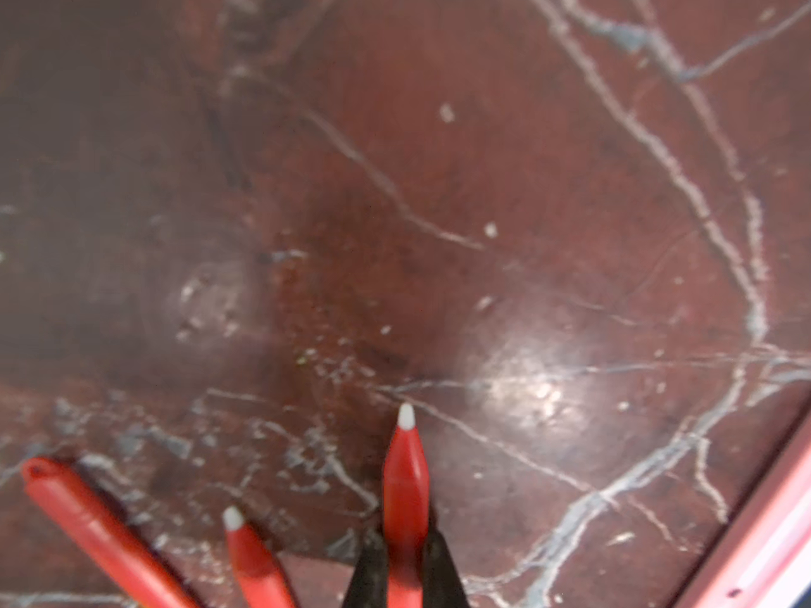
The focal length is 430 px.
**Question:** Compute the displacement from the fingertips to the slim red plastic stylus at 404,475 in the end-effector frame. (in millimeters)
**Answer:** right: 0 mm, then up: 23 mm, then back: 2 mm

